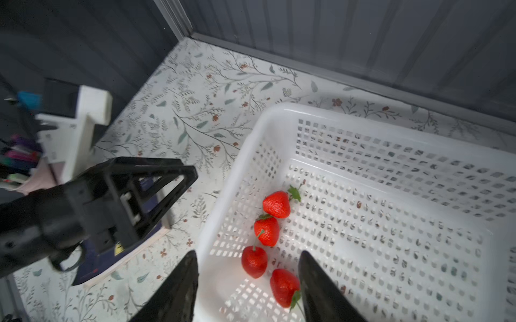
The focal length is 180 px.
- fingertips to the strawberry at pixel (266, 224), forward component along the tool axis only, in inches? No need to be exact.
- Roughly 5 in ahead of the tips.
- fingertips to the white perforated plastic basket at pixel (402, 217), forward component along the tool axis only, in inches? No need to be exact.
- Roughly 5 in ahead of the tips.
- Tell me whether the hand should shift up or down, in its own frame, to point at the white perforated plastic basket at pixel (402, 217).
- Shift down.
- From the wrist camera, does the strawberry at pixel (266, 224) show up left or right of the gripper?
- Right, no doubt.
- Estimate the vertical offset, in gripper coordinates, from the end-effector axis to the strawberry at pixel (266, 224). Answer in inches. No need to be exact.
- It's 5 in down.
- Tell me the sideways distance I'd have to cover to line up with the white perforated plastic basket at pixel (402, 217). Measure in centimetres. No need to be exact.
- Should be 21 cm to the right.
